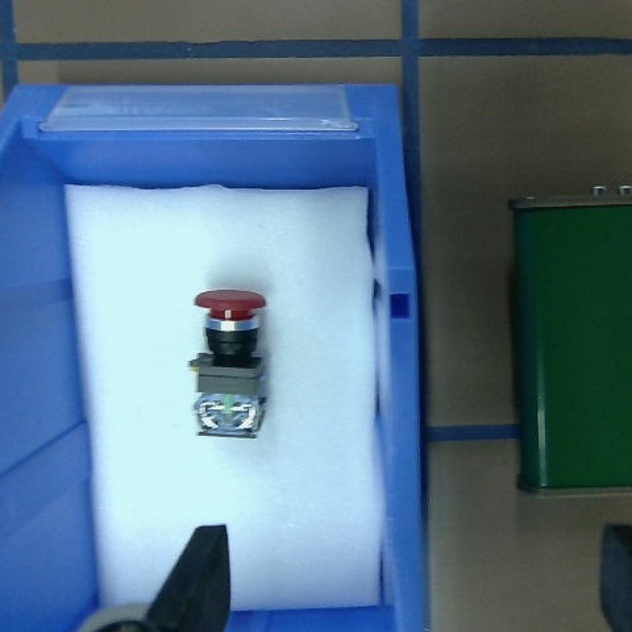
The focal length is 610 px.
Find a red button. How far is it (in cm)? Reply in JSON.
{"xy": [225, 303], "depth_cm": 32.1}
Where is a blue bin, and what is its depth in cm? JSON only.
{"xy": [20, 454], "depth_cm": 29.9}
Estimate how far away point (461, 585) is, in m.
0.412
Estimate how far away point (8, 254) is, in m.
0.292
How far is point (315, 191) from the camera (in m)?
0.345
